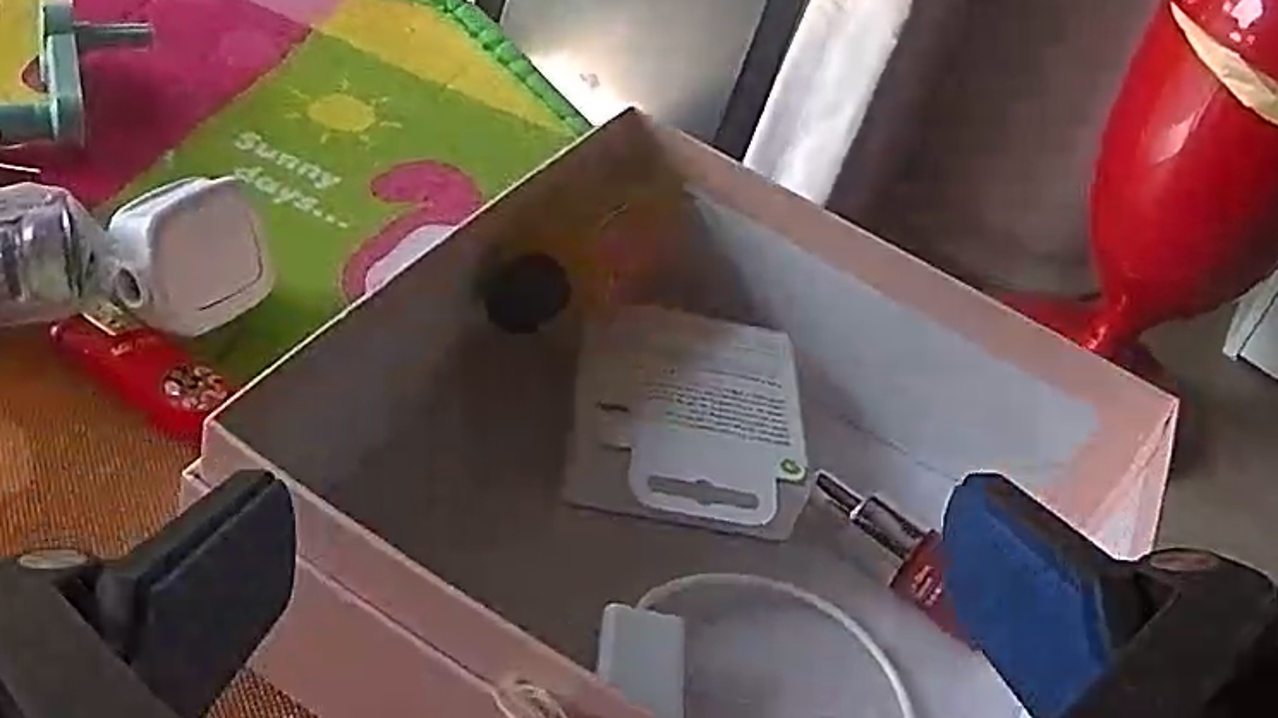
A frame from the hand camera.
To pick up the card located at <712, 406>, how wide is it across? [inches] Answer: about 2.7 inches
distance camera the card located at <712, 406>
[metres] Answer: about 0.364 metres
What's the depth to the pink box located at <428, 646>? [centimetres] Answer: about 23.8 centimetres
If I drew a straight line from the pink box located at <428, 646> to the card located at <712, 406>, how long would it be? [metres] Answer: about 0.144 metres
